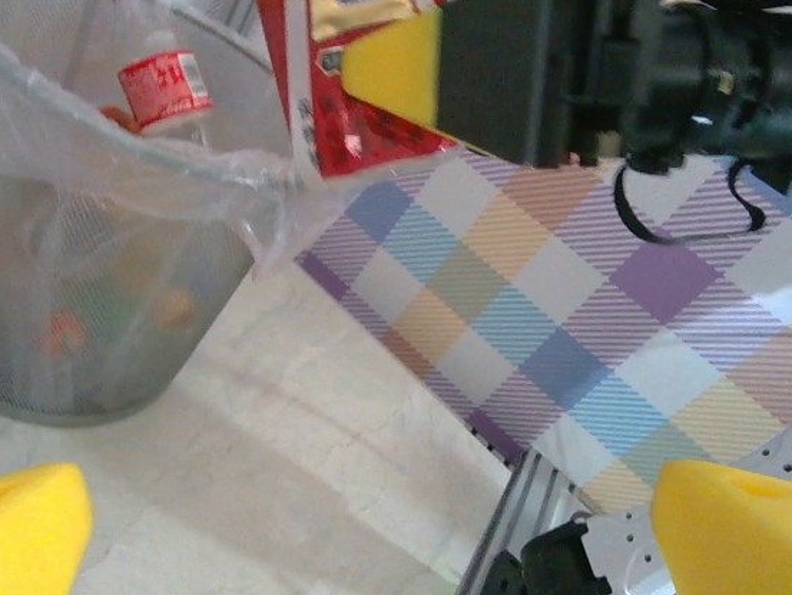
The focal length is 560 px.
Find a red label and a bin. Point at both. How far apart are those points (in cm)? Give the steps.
Red label: at (162, 85), depth ≈ 42.2 cm
Bin: at (73, 293), depth ≈ 35.9 cm
Gap in the image plane ≈ 15.9 cm
Depth gap = 42.2 − 35.9 = 6.3 cm
Distance = √(gap in the image plane² + depth gap²) = √(15.9² + 6.3²) = 17.1 cm
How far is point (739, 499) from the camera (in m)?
0.074
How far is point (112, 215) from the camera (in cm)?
32.3
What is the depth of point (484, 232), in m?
0.762
